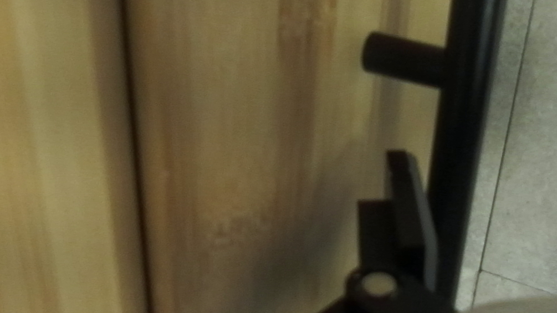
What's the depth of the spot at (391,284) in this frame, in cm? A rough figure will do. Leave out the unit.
11
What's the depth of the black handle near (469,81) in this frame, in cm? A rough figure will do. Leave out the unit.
13
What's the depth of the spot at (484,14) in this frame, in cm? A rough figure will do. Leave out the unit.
12
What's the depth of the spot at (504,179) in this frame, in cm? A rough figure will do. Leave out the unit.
22
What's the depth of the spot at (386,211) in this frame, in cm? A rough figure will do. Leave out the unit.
13
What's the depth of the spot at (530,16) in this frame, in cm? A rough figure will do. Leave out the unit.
20
